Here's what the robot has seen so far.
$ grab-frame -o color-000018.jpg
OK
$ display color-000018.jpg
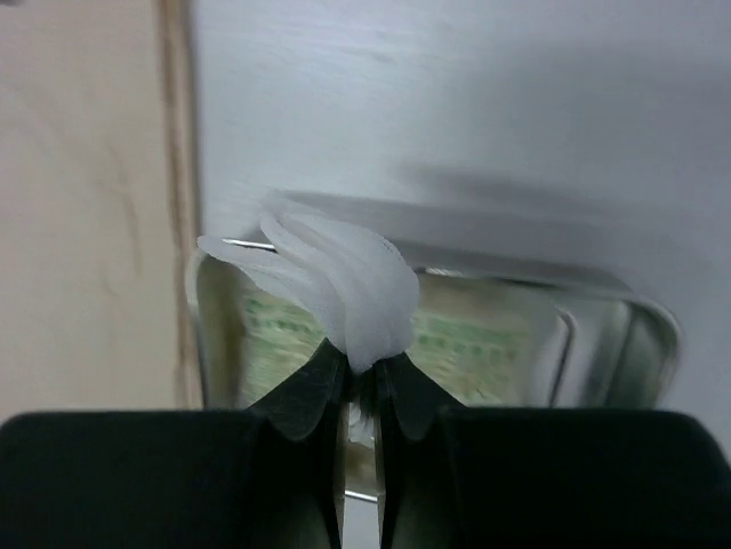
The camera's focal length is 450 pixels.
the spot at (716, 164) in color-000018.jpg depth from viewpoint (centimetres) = 20.0
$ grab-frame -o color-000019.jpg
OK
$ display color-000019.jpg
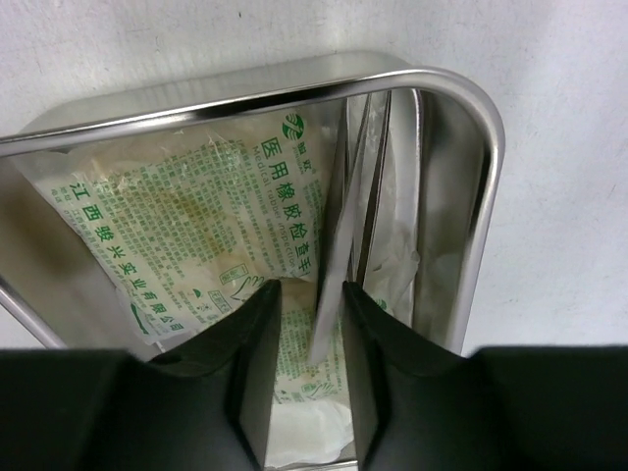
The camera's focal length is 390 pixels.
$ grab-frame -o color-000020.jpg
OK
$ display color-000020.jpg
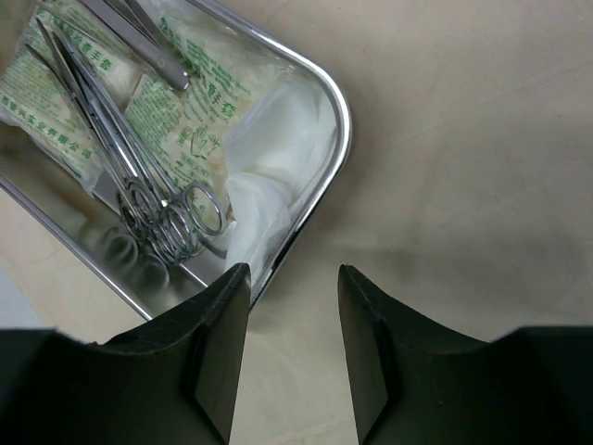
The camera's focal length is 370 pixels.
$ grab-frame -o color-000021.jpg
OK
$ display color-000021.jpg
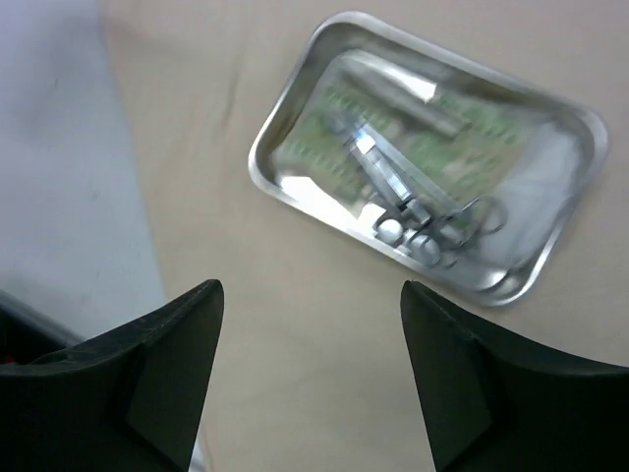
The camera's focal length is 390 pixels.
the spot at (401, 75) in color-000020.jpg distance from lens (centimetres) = 15.6
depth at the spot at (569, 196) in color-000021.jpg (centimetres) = 30.4
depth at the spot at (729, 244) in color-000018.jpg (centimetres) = 21.1
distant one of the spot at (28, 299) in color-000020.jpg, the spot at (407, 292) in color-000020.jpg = spot at (28, 299) in color-000020.jpg
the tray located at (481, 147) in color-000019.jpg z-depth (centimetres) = 10.8
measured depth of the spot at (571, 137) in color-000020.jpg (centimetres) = 13.4
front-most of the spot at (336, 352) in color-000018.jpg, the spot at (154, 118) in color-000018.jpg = spot at (336, 352) in color-000018.jpg
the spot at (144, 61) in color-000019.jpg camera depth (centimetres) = 12.3
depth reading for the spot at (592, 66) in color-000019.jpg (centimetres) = 14.1
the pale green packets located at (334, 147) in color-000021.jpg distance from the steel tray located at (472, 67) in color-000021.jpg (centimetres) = 13.3
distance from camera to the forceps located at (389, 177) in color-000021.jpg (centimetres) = 33.2
